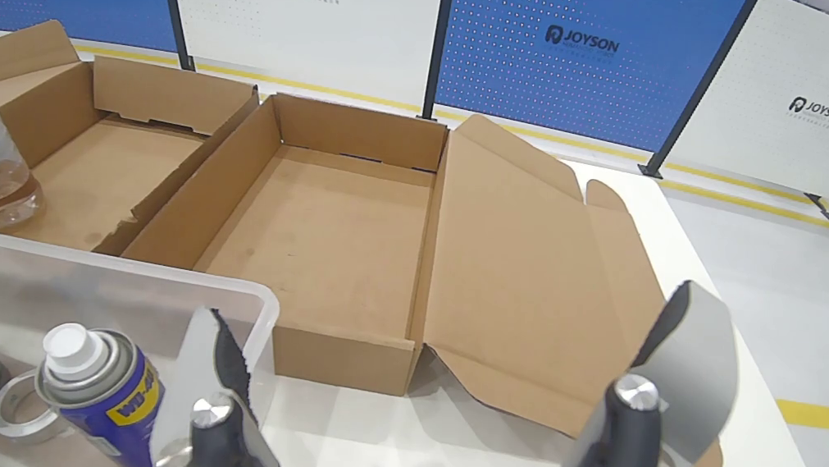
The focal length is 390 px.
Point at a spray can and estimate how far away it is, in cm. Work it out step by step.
Pixel: (95, 377)
Edges: (77, 427), (141, 351)
Size in the image = sqrt((141 - 77)**2 + (427 - 351)**2) = 99 px
True size ~ 4.4 cm
Depth = focal length * true size / size in the image = 390 * 4.4 / 99 = 17.3 cm
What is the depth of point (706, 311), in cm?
9.1
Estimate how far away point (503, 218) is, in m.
0.39
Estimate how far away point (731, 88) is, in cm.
205.8
